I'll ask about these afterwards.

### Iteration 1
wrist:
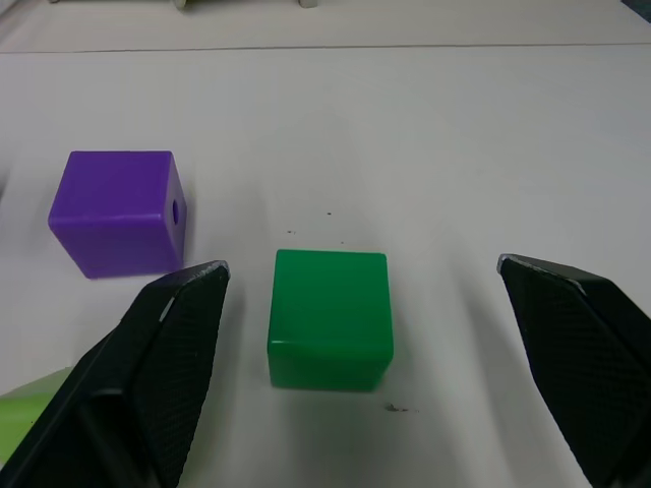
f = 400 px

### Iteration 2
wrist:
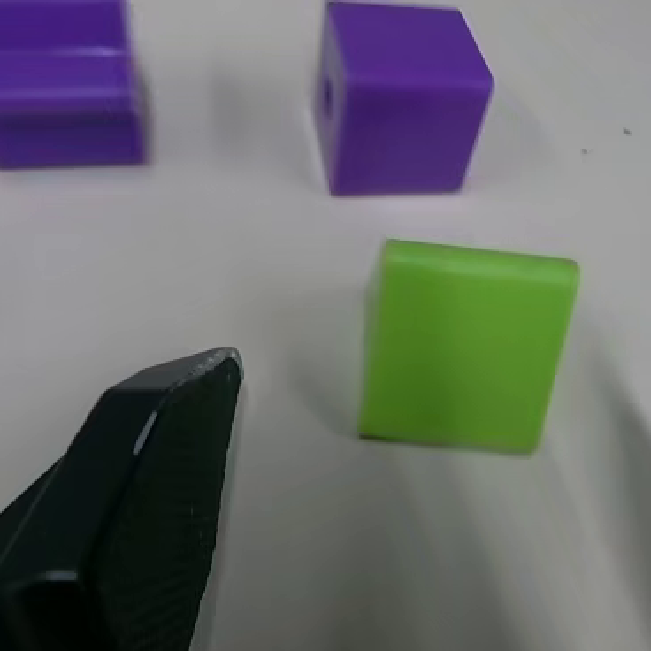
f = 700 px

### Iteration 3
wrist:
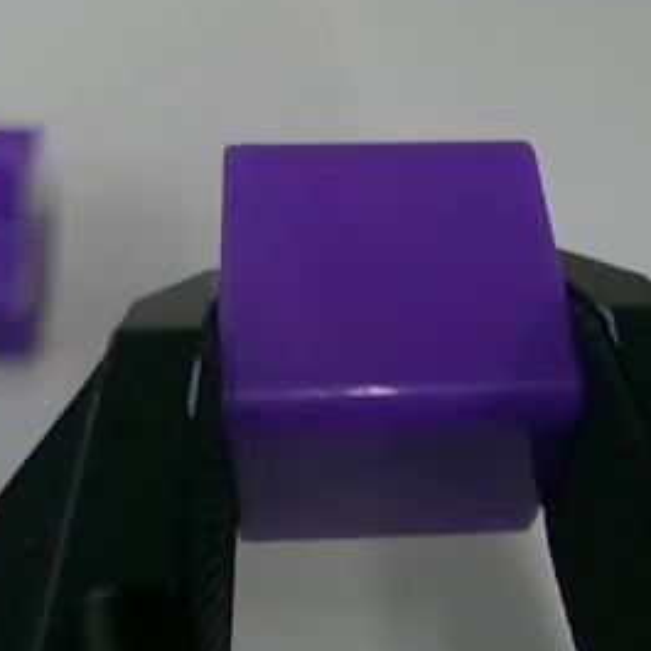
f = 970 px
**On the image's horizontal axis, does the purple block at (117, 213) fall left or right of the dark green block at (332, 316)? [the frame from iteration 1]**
left

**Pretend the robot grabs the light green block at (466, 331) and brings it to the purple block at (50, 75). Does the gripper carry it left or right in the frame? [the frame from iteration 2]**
left

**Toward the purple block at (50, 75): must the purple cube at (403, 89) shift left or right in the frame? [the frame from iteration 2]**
left

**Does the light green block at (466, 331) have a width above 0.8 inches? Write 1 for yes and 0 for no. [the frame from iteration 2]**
1

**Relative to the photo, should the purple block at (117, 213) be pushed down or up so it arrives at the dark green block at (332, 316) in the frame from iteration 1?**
down

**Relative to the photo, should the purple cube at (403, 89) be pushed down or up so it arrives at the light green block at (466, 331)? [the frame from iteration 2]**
down

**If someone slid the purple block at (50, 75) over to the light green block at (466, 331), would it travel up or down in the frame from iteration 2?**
down

